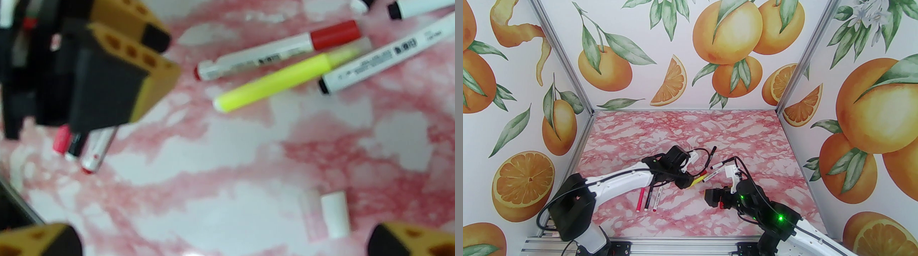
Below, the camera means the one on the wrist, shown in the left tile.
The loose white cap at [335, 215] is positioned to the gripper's right.
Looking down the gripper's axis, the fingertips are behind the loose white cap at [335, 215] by 8.1 centimetres.
